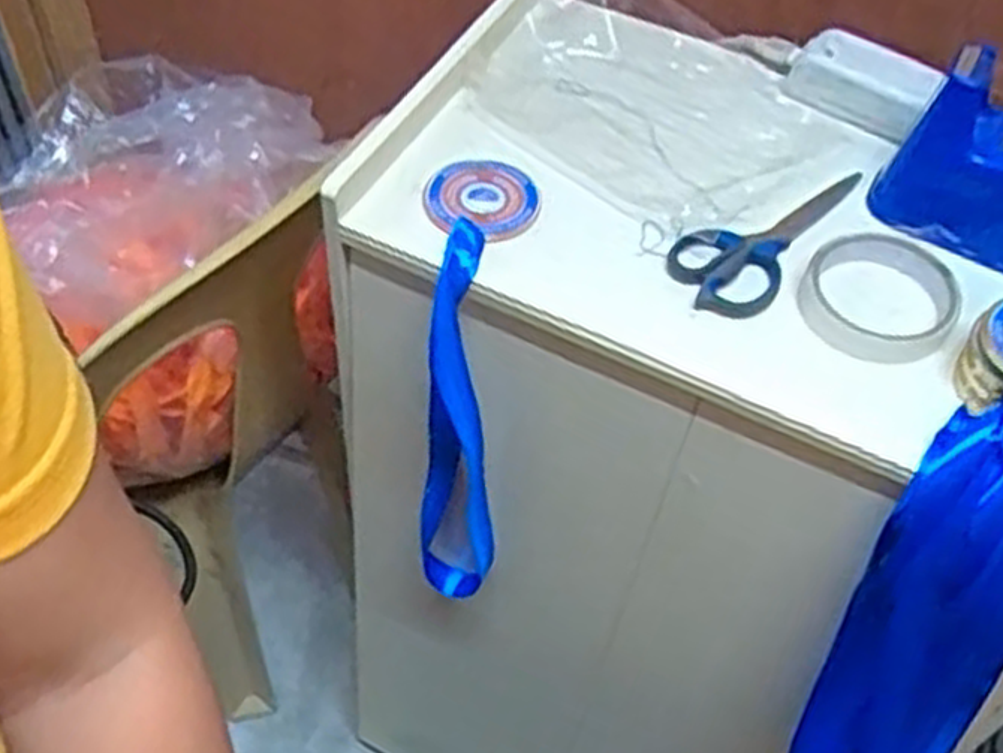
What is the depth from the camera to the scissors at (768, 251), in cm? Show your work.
Edges: (666, 256), (855, 188)
Actual size across the line of sight ~ 12.5 cm
Size in the image = sqrt((855 - 666)**2 + (256 - 188)**2) = 201 px
Focal length ~ 1090 px
Depth = focal length * actual size / size in the image = 1090 * 12.5 / 201 = 67.8 cm
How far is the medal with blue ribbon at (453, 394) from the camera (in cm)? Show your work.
Edges: (478, 161), (472, 597)
Actual size across the line of sight ~ 31.5 cm
Size in the image = sqrt((478 - 472)**2 + (597 - 161)**2) = 436 px
Depth = focal length * actual size / size in the image = 1090 * 31.5 / 436 = 78.8 cm
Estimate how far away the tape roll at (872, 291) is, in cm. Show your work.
Edges: (794, 297), (961, 297)
Actual size across the line of sight ~ 9.8 cm
Size in the image = 961 - 794 = 167 px
Depth = focal length * actual size / size in the image = 1090 * 9.8 / 167 = 64.0 cm
